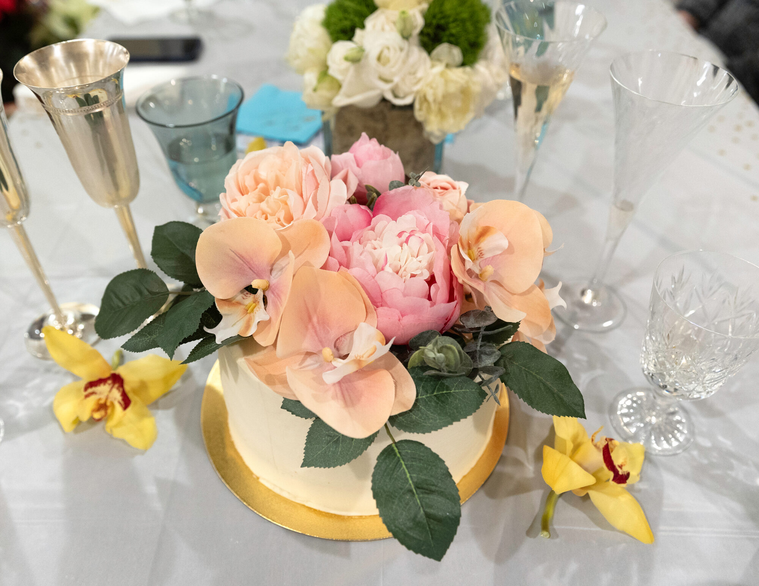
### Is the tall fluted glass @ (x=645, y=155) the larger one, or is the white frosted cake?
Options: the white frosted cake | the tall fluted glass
the tall fluted glass

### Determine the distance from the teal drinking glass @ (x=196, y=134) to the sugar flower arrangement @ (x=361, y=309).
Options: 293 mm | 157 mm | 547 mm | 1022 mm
293 mm

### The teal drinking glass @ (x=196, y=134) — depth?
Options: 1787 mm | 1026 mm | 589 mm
589 mm

